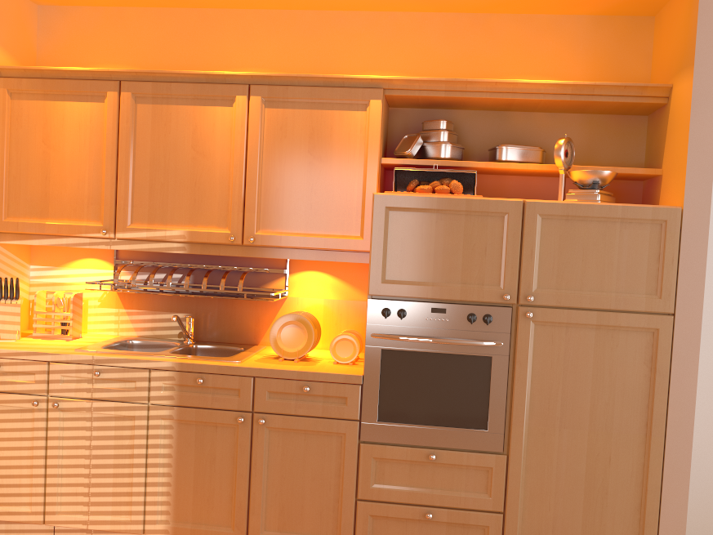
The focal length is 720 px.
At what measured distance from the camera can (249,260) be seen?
3.59m

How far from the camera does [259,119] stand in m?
3.23

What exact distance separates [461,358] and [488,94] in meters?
1.15

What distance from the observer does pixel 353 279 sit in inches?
139

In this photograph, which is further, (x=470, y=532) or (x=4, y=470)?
(x=4, y=470)

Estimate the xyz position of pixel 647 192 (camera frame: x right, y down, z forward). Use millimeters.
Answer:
(1320, -341, 3283)

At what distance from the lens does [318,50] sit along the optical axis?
3.52 metres

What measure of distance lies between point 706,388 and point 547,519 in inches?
42.6

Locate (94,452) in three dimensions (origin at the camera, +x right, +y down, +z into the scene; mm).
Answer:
(-1121, 793, 3094)

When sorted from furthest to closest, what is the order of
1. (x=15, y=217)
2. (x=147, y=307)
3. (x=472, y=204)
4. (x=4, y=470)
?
(x=147, y=307) > (x=15, y=217) > (x=4, y=470) > (x=472, y=204)

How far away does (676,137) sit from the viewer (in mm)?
2907

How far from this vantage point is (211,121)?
3263 millimetres

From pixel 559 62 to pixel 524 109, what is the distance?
0.29 m

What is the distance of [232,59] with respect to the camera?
3572 mm

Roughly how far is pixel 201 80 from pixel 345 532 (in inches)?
81.0

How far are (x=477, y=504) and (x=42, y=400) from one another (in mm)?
1881

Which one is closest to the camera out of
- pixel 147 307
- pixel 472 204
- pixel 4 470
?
pixel 472 204

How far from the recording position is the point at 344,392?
2.95 m

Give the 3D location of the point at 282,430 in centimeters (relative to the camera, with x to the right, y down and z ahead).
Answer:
(-31, 67, 299)

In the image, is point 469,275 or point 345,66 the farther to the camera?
point 345,66

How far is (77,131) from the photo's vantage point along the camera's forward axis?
334 centimetres

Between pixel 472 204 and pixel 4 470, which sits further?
pixel 4 470

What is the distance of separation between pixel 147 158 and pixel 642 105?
220 cm
